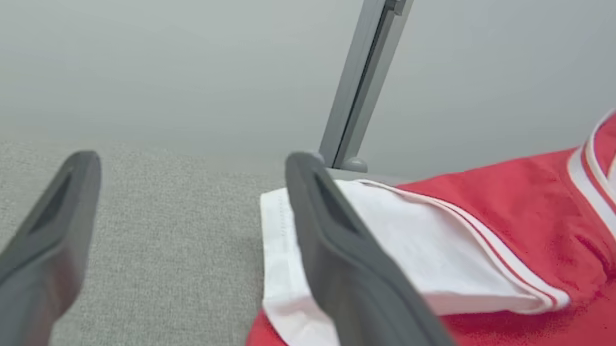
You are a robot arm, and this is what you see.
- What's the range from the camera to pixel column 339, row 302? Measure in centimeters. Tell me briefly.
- The depth of pixel column 339, row 302 is 8.2 centimeters.
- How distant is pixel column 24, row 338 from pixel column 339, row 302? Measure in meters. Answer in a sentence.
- A straight line from pixel column 339, row 302 to pixel column 24, row 338 would be 0.047 meters long.
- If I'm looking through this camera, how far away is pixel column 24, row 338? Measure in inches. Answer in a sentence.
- From where the picture was taken, pixel column 24, row 338 is about 2.4 inches away.
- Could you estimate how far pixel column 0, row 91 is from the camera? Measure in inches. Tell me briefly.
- The depth of pixel column 0, row 91 is 25.4 inches.
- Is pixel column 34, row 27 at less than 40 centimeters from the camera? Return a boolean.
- false
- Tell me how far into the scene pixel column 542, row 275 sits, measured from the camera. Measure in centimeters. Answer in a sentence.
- Pixel column 542, row 275 appears at a camera distance of 29.4 centimeters.
